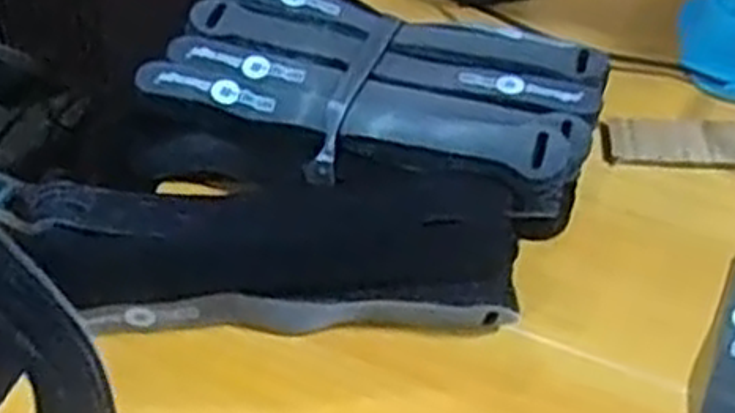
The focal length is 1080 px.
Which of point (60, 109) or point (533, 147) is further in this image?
point (60, 109)

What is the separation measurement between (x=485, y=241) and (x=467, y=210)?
0.016 meters

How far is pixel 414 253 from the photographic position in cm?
46.6

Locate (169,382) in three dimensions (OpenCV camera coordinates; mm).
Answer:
(-82, 73, 447)

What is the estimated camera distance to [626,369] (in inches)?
18.44

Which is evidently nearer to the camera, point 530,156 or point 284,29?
point 530,156

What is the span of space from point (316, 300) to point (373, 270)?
0.090 feet

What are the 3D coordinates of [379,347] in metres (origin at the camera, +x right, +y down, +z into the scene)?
(0.005, 0.060, 0.459)

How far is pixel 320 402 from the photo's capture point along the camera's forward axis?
0.444 meters

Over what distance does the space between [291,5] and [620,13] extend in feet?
0.889

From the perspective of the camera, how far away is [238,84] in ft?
1.718

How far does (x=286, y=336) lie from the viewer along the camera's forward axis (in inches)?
18.19

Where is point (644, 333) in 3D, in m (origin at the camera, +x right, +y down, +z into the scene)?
(0.124, 0.057, 0.487)

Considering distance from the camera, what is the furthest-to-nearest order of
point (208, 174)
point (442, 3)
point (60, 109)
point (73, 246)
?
1. point (60, 109)
2. point (442, 3)
3. point (208, 174)
4. point (73, 246)

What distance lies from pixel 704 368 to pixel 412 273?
0.132 m

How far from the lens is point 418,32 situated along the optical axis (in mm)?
564

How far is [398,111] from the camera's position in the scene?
0.515 metres

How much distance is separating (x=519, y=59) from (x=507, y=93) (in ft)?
0.111

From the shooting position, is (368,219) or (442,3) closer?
(368,219)

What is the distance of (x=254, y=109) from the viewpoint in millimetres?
517

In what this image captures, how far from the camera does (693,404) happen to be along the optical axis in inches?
18.00

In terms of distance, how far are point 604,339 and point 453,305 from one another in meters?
0.073

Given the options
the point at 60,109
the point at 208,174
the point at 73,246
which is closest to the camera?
the point at 73,246
